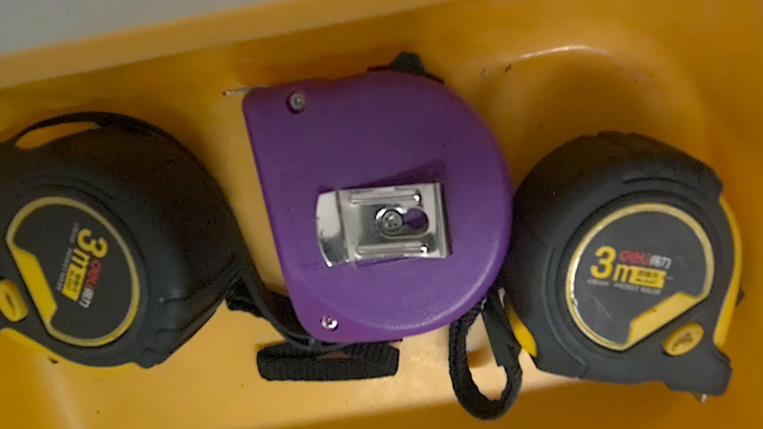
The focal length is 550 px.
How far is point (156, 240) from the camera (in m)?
0.138
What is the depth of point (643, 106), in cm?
16.4
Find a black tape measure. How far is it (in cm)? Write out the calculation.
Location: (621, 266)
Edges: (609, 381), (642, 136)
Span in pixels = sqrt((642 - 609)**2 + (381 - 136)**2) = 247 px
Physical span ~ 6.1 cm
Depth = focal length * physical span / span in pixels = 550 * 6.1 / 247 = 13.6 cm
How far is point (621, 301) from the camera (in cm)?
14.2
